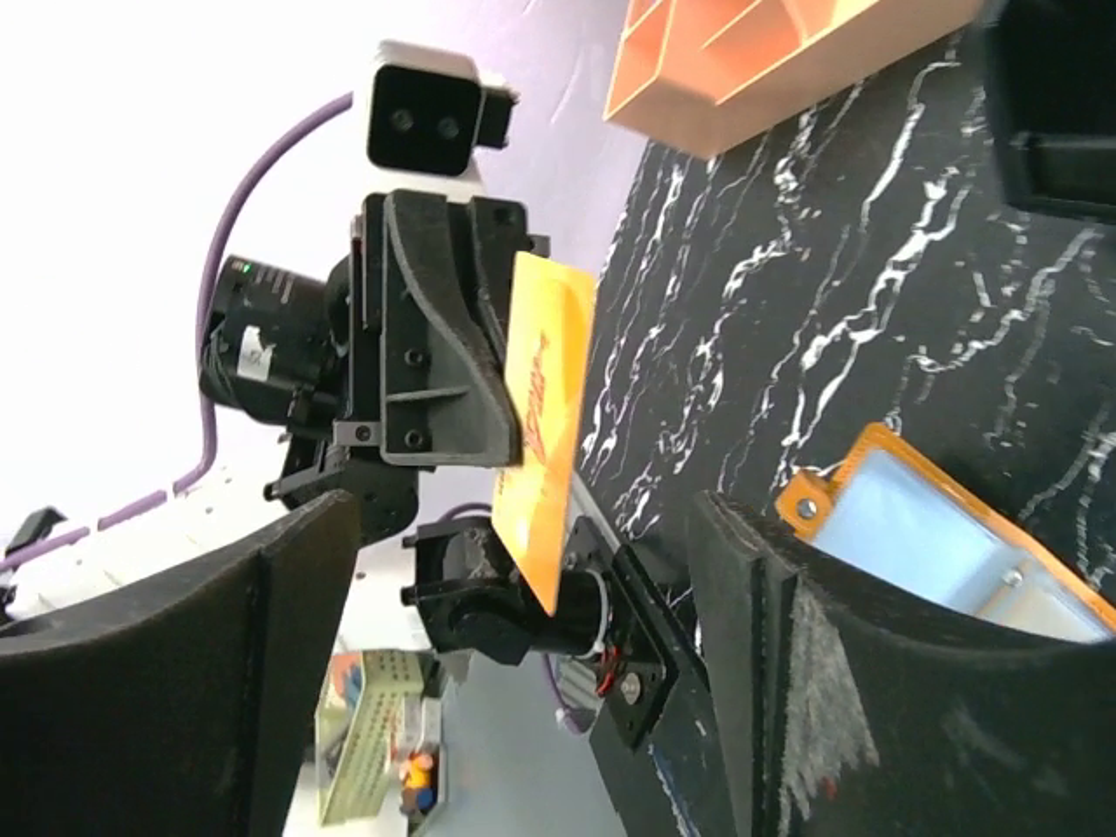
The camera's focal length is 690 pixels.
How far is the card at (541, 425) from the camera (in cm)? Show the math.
True span ≈ 8.5 cm
Edges: (527, 582), (556, 261)
Span in pixels = sqrt((556 - 527)^2 + (582 - 261)^2) = 322 px
Distance = focal length * true span / span in pixels = 690 * 8.5 / 322 = 18.2 cm
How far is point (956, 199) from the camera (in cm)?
30.1
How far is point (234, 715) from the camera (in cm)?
8.7
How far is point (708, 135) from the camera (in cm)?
48.4
